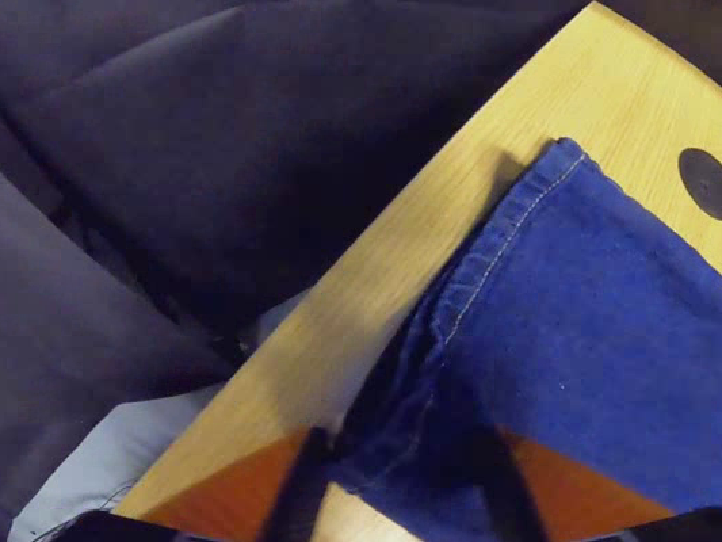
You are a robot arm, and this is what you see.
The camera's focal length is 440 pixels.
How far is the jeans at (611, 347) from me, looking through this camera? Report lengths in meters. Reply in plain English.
Its depth is about 0.158 meters.
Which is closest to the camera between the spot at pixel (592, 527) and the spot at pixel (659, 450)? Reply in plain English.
The spot at pixel (592, 527) is in front.
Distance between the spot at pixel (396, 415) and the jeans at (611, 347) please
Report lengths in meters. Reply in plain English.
Somewhere around 0.095 meters.
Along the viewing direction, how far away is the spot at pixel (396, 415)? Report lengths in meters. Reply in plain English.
Approximately 0.146 meters.
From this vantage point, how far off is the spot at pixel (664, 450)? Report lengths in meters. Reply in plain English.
Around 0.141 meters.
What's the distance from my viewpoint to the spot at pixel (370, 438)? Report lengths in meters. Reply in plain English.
Its depth is about 0.145 meters.
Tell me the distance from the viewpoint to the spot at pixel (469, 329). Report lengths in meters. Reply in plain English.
0.158 meters or so.
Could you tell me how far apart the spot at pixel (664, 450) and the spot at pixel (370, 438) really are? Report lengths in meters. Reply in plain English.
Somewhere around 0.130 meters.
